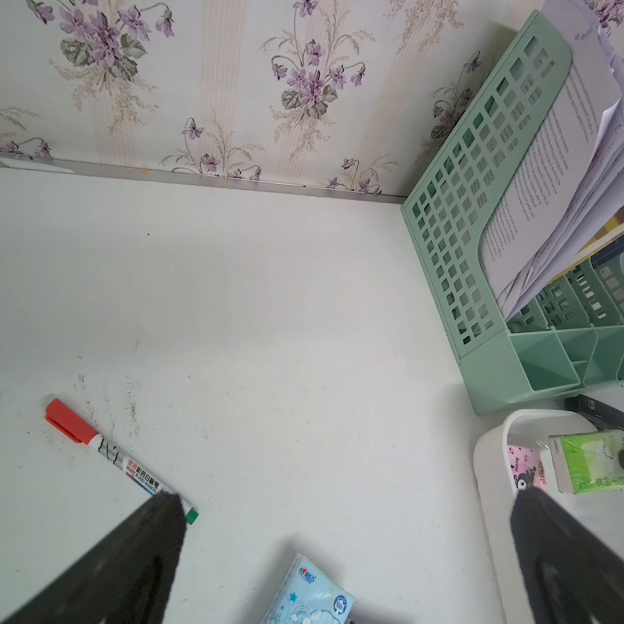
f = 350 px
### Should the hand be moved left or right to match up with the blue packet at pixel x=313, y=601?
left

### Should the hand be moved left or right to match up with the marker pen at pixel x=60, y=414?
left

### Should the hand be moved left or right to match up with the green packet at pixel x=583, y=453?
right

### For pointing straight at the blue packet at pixel x=313, y=601, is the needed shift up or down in the camera frame?
down

### Guess how far the marker pen is from the lens. Use inches. Round it. Leave out the unit.
11

### How far is the blue packet at pixel x=313, y=601 beyond where the jaws currently end, along the gripper axis? Use inches. Round it. Leave out the unit.
3

